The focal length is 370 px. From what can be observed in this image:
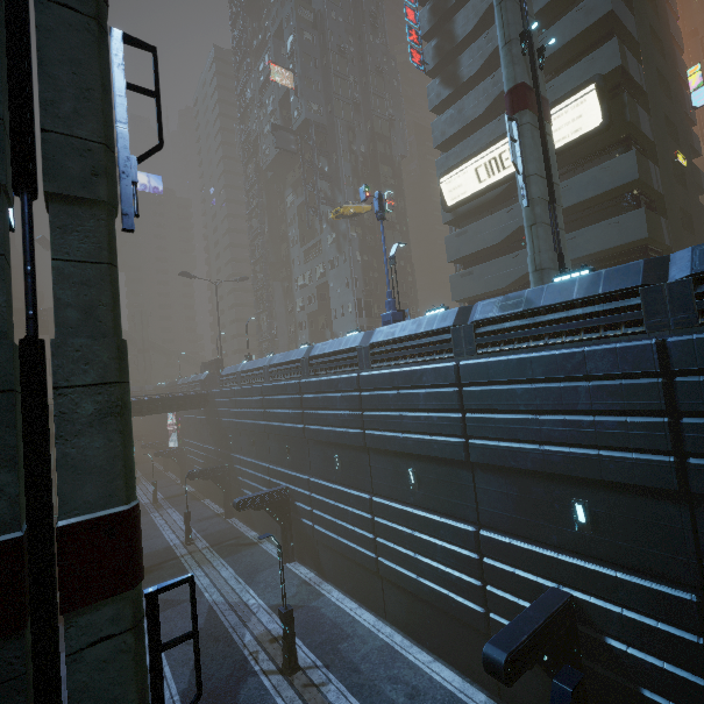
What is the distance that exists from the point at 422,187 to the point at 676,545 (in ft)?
255

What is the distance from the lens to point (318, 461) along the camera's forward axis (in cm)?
2222

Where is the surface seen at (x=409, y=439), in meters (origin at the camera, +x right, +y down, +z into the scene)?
(2.41, 3.70, 15.78)

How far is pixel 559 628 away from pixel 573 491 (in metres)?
3.63

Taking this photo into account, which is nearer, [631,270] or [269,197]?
[631,270]

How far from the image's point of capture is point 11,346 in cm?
470

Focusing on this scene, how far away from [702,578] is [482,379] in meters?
7.04

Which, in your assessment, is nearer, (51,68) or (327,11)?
(51,68)

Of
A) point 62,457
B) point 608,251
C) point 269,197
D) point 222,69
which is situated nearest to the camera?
point 62,457

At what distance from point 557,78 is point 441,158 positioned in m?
8.49

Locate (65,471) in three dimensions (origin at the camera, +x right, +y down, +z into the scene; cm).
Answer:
(-378, 158, 487)

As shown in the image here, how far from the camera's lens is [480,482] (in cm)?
1332

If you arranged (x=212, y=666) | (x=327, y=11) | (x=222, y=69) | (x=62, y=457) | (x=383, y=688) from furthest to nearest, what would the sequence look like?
1. (x=222, y=69)
2. (x=327, y=11)
3. (x=212, y=666)
4. (x=383, y=688)
5. (x=62, y=457)

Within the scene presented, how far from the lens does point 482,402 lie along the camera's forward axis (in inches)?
507

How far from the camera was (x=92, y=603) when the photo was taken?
4851mm

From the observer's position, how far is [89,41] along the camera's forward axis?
563 cm

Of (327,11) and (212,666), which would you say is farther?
(327,11)

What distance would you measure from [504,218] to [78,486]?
25918mm

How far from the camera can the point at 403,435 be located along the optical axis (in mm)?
16064

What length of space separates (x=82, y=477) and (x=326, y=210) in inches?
1766

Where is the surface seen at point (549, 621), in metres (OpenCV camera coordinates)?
(5.25, 7.18, 9.91)

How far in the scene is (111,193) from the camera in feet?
18.5

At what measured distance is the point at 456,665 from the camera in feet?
47.5
